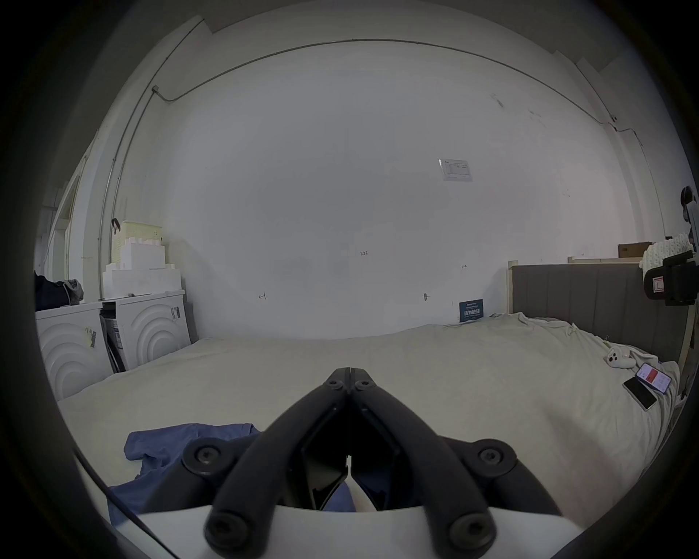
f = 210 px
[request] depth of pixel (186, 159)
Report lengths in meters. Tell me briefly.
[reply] The depth is 1.195 m.
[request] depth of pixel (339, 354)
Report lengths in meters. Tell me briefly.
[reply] The depth is 0.871 m.
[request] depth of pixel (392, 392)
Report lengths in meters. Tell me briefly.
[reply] The depth is 0.528 m.
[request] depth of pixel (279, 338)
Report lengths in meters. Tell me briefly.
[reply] The depth is 1.204 m.
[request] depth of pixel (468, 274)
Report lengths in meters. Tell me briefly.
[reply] The depth is 1.150 m.
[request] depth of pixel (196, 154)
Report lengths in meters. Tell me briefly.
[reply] The depth is 1.189 m.
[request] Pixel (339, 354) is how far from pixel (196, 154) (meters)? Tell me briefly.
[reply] The distance is about 1.873 m.
